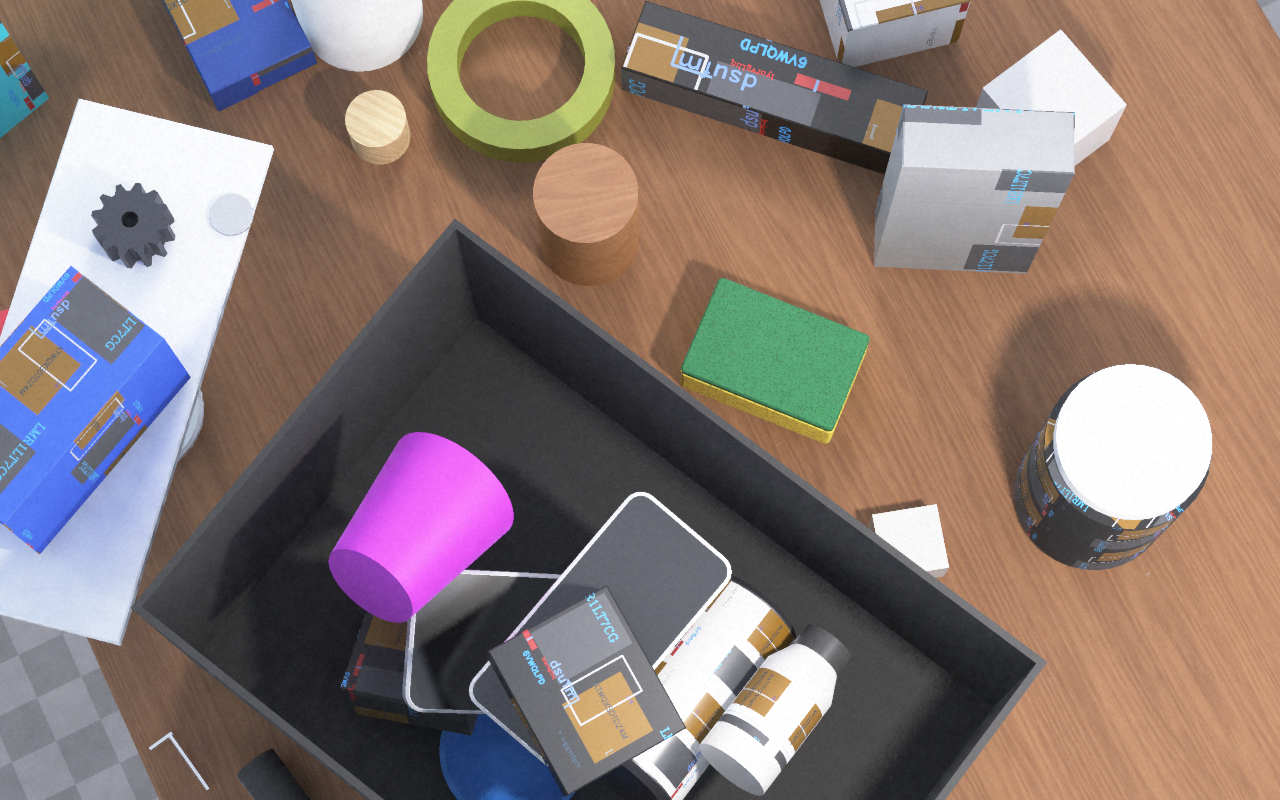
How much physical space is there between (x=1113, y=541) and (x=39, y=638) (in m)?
1.196

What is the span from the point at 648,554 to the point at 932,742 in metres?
0.214

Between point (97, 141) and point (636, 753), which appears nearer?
point (636, 753)

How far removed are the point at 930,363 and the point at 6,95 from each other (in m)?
0.560

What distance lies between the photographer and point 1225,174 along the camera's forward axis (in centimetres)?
152.9

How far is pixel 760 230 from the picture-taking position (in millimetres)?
1522

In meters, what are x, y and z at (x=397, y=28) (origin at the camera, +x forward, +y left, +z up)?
(1.511, 0.142, 0.218)

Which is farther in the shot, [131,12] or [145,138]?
[131,12]

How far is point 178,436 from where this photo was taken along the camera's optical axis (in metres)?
1.379

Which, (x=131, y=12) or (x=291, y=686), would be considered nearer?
(x=291, y=686)

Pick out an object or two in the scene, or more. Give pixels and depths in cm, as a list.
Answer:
- box [972, 187]: 137.0 cm
- hex key [183, 755]: 144.4 cm

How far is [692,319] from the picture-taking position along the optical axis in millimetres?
1508

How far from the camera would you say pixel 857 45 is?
151.2cm

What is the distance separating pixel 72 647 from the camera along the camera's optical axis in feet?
7.461

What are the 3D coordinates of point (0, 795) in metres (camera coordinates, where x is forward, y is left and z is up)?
(2.242, 0.556, -0.344)

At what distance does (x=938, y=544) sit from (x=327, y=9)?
45.8 cm

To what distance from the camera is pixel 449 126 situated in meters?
1.531

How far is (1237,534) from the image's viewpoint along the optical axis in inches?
58.09
